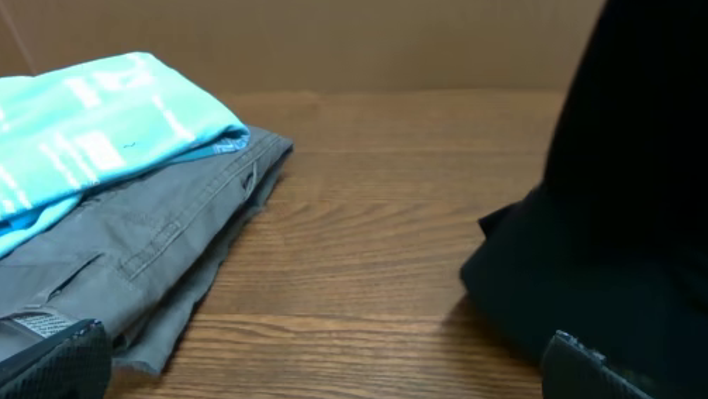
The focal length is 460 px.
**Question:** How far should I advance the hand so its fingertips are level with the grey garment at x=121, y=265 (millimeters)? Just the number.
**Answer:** 130

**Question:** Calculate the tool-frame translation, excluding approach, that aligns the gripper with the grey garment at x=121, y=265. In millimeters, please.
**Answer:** left 112 and down 75

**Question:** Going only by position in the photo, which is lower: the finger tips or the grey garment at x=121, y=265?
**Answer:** the finger tips

